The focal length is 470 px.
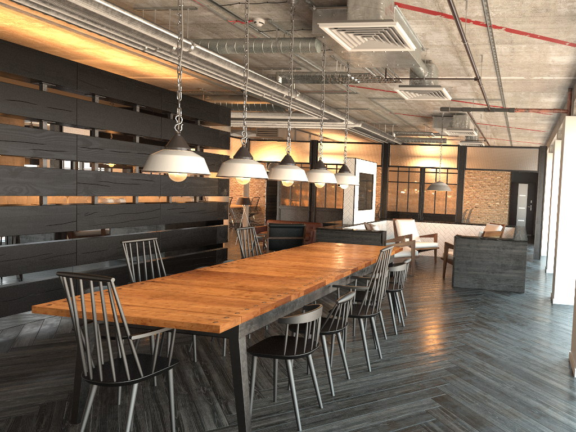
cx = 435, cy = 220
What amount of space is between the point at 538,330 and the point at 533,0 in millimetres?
3426

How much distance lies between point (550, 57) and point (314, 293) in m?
3.71

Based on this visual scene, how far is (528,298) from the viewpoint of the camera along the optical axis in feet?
22.9

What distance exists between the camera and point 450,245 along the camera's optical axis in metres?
8.31

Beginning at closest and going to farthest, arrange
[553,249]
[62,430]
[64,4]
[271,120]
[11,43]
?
[62,430] < [64,4] < [11,43] < [271,120] < [553,249]

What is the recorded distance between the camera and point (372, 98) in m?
8.09

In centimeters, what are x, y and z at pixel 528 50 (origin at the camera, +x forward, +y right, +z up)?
(508, 99, 185)

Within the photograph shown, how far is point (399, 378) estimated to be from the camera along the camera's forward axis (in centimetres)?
377

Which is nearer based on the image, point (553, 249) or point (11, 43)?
point (11, 43)

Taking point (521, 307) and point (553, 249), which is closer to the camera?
point (521, 307)

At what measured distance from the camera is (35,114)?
184 inches

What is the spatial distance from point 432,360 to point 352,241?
399cm

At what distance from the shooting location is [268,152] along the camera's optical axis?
12596 millimetres

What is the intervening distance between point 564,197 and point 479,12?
329 centimetres

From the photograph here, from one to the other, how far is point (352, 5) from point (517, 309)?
169 inches

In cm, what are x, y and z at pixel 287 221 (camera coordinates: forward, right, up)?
(1184, -378, -3)

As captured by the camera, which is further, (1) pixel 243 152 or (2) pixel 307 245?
(2) pixel 307 245

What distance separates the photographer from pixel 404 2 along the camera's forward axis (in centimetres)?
395

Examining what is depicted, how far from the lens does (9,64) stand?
4.40m

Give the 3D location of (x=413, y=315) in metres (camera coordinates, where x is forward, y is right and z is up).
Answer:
(5.74, -0.27, -1.16)

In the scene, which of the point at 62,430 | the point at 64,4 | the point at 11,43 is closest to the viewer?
the point at 62,430

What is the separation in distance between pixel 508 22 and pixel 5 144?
485 cm

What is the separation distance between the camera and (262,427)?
292 centimetres
